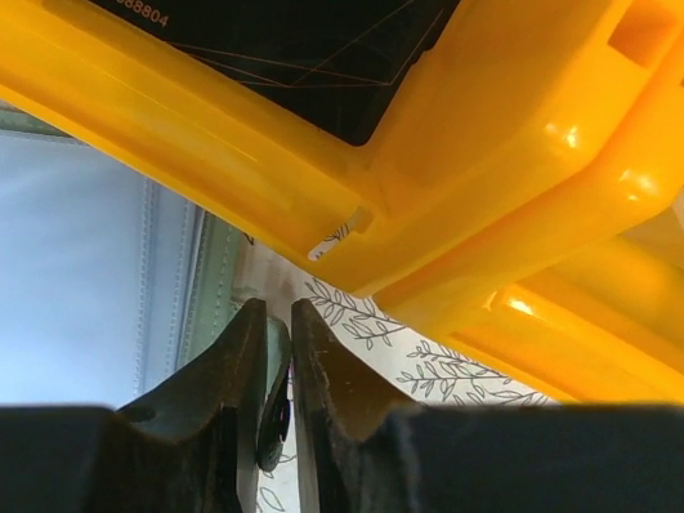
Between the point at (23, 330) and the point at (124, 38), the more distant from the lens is the point at (23, 330).
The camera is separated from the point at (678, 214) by fifteen centimetres.
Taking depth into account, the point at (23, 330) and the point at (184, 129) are nine centimetres apart.
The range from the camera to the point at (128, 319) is fifteen centimetres.
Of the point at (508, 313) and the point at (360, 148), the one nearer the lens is the point at (508, 313).
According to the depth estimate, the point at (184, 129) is ten centimetres from the camera.
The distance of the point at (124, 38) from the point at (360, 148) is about six centimetres.
